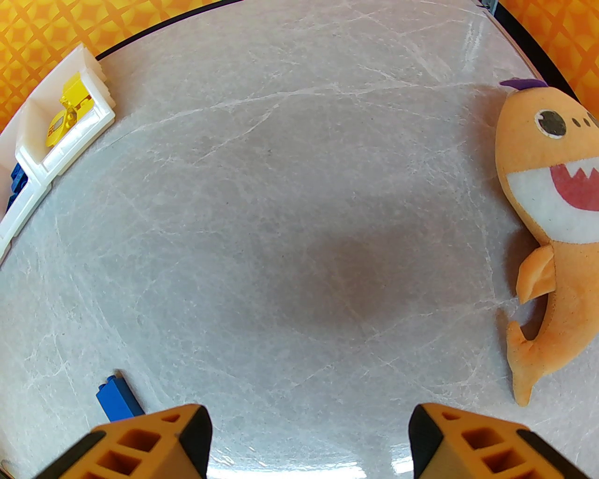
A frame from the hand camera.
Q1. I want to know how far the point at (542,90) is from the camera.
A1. about 144 millimeters

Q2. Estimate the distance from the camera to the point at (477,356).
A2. about 190 millimeters

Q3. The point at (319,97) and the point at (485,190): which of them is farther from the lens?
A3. the point at (319,97)

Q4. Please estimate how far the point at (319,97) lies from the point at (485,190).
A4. about 166 millimeters

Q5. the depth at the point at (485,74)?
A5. about 248 millimeters

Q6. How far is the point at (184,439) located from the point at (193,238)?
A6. about 194 millimeters

